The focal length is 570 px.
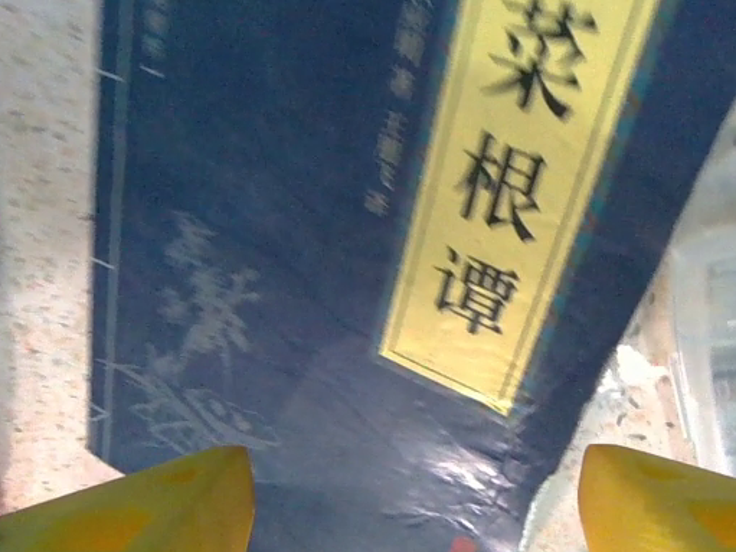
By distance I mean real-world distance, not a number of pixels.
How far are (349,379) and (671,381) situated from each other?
2.76 inches

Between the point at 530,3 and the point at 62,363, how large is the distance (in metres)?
0.177

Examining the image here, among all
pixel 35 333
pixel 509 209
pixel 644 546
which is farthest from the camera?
pixel 35 333

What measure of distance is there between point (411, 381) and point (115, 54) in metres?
0.101

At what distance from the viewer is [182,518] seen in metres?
0.070

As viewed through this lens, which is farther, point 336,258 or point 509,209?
point 336,258

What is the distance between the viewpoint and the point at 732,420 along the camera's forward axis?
0.111 metres

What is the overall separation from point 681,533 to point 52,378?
0.630 ft

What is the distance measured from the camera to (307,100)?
11.2 centimetres

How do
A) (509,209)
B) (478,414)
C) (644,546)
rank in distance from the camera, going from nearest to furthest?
(644,546) → (509,209) → (478,414)

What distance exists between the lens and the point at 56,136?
158mm

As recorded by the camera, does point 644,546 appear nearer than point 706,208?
Yes

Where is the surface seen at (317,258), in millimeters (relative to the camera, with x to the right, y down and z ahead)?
(-11, -4, 124)

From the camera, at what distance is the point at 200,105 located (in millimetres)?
125

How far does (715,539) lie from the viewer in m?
0.060

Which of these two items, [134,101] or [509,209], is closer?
[509,209]

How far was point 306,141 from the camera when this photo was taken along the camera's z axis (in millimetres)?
115

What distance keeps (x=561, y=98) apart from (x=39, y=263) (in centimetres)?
16.1

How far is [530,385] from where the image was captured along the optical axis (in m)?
0.108

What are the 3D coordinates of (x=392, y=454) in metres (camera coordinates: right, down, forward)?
(0.006, 0.042, 0.134)

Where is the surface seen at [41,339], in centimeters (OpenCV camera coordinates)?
(-10.5, 2.0, 18.8)

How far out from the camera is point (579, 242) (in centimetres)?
9.0

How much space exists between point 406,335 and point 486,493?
0.134ft
